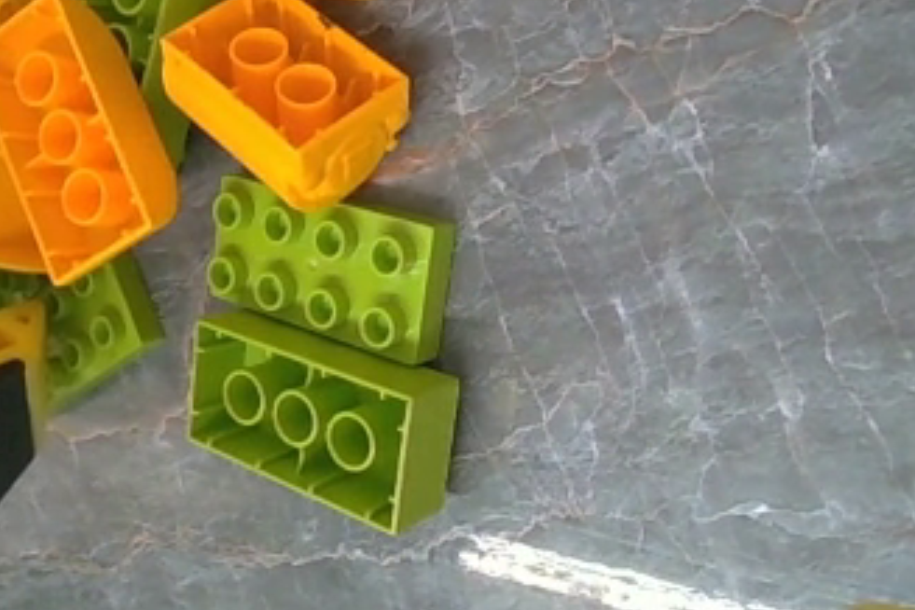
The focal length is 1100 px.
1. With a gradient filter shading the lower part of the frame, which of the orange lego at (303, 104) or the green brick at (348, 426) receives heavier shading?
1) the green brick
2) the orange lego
1
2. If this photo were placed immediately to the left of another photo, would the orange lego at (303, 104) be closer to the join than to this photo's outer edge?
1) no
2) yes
1
